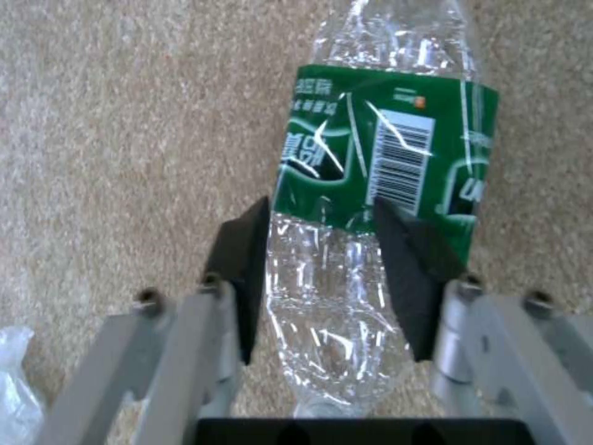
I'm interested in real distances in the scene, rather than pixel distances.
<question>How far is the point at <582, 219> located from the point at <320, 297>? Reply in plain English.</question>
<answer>That's roughly 11.0 cm.</answer>
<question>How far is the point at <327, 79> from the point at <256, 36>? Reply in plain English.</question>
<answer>approx 6.2 cm</answer>
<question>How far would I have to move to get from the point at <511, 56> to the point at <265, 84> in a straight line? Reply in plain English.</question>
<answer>It comes to 11.4 cm.</answer>
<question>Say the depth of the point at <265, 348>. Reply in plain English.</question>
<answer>About 16.6 cm from the camera.</answer>
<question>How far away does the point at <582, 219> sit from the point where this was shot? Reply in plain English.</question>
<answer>Close to 11.9 cm.</answer>
